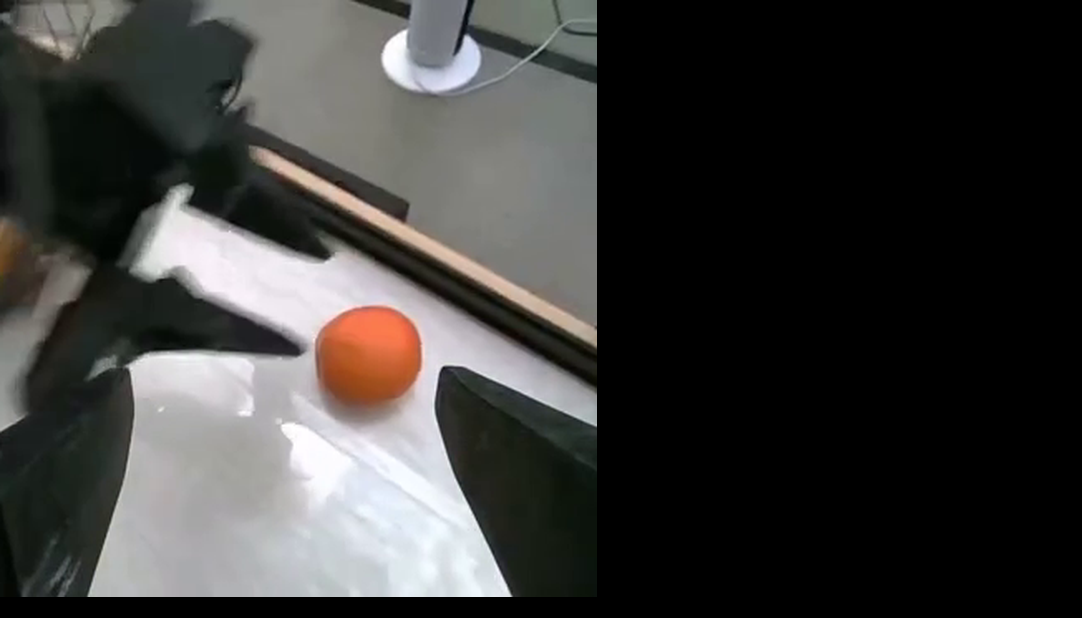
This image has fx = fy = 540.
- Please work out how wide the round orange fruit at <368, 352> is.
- About 3.0 inches
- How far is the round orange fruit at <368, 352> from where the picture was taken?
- About 15.1 inches
